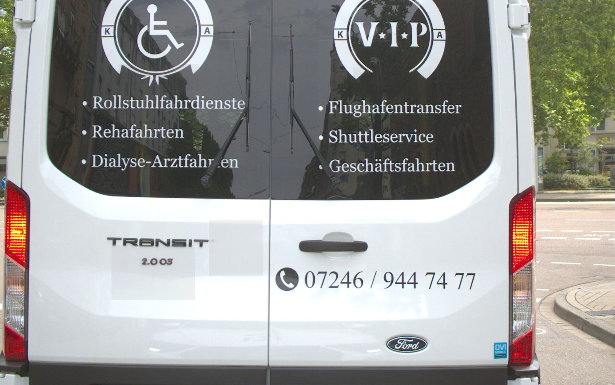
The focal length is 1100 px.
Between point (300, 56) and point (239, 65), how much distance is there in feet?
0.81

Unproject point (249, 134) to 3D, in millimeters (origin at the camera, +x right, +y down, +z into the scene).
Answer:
(-193, -183, 3772)

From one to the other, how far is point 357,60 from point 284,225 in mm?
678

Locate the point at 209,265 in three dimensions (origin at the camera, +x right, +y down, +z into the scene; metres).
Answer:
(-0.33, 0.26, 3.74)

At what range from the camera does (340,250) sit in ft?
12.3

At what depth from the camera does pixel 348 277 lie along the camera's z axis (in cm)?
376

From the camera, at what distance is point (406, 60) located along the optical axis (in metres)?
3.84

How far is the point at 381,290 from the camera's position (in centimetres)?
373

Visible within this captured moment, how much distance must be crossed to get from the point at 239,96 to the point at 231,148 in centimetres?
18

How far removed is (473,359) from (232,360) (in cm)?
84

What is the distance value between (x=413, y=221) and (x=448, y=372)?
1.73 ft

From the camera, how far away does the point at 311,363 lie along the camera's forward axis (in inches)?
147

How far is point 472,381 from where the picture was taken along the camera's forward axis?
12.4ft

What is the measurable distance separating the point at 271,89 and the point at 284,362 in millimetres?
926

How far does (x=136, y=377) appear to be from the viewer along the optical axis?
3718 millimetres

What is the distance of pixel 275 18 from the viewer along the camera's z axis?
12.4 ft

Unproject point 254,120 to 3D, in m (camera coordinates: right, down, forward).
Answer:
(-0.18, -0.24, 3.80)

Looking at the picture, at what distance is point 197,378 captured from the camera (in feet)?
12.2
